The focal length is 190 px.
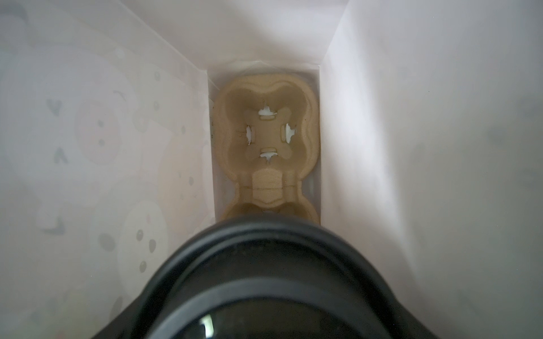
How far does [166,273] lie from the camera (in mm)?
69

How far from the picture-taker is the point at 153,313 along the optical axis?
68mm

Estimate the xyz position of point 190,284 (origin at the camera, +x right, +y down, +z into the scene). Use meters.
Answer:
(-0.023, 0.034, 0.058)

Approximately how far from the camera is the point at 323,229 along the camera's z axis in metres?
0.072

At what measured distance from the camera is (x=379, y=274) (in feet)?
0.229

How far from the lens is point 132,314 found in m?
0.065

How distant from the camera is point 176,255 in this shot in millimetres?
70

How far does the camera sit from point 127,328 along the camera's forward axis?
0.061 metres

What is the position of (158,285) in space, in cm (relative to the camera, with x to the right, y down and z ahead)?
(-3.8, 4.0, 6.9)

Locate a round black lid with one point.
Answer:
(270, 279)

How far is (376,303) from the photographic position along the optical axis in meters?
0.068

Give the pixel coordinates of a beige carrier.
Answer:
[267,147]

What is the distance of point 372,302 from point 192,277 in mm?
64
